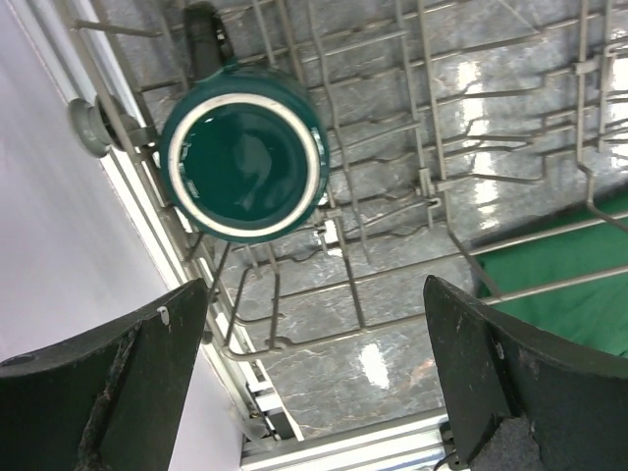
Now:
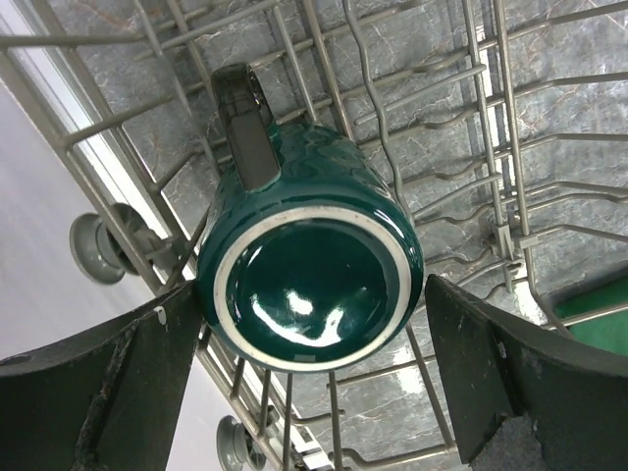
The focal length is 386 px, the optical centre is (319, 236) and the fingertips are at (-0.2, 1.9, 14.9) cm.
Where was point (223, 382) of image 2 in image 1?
[178, 252]
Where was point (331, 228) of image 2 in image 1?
[257, 114]
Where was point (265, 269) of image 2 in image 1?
[208, 141]
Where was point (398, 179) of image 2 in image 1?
[337, 115]
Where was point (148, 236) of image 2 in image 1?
[130, 121]
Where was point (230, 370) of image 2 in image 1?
[185, 246]
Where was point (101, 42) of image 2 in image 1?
out of view
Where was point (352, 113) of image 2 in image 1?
[304, 62]
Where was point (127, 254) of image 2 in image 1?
[115, 131]
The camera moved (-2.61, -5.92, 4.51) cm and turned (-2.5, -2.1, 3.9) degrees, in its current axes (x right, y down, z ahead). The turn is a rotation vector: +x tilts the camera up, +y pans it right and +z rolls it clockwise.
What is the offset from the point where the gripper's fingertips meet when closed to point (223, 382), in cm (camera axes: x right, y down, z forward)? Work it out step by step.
Same point in image 1: (178, 252)
Lens distortion: small
With the camera's turn undone = (178, 252) rotated by (2.5, 2.1, -3.9) degrees = (195, 244)
Parallax in y = 244 - 382 = -138 px
Pixels from centre = 244 - 236 = 8 px
Depth = (focal length * move down - pixels from centre * move ahead) / parallax = (386 * (-5.92) - 8 * 4.51) / (-138) = (-2285.12 - 36.08) / (-138) = -2321.2 / (-138) = 16.8 cm
Right of the camera = (x - centre x) * depth / focal length = (223 - 319) * 16.8 / 386 = -4.2 cm
Down from the camera = (y - centre y) * depth / focal length = (382 - 236) * 16.8 / 386 = 6.4 cm
From the fingertips = (right, down, depth) - fingertips = (-4.2, 6.4, 16.8) - (-0.2, 1.9, 14.9) = (-4.0, 4.5, 1.9) cm
Would the fingertips close on that exact spot? no
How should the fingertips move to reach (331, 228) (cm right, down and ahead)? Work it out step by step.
Same point in image 1: (257, 114)
Lens distortion: small
With the camera's turn undone = (257, 114) rotated by (2.5, 2.1, -3.9) degrees = (262, 100)
Parallax in y = 100 - 228 = -128 px
Pixels from centre = 100 - 236 = -136 px
Depth = (focal length * move down - pixels from centre * move ahead) / parallax = (386 * (-5.92) - (-136) * 4.51) / (-128) = (-2285.12 - (-613.36)) / (-128) = -1671.76 / (-128) = 13.1 cm
Right of the camera = (x - centre x) * depth / focal length = (331 - 319) * 13.1 / 386 = 0.4 cm
Down from the camera = (y - centre y) * depth / focal length = (228 - 236) * 13.1 / 386 = -0.3 cm
From the fingertips = (right, down, depth) - fingertips = (0.4, -0.3, 13.1) - (-0.2, 1.9, 14.9) = (0.6, -2.2, -1.8) cm
Would the fingertips close on that exact spot? no
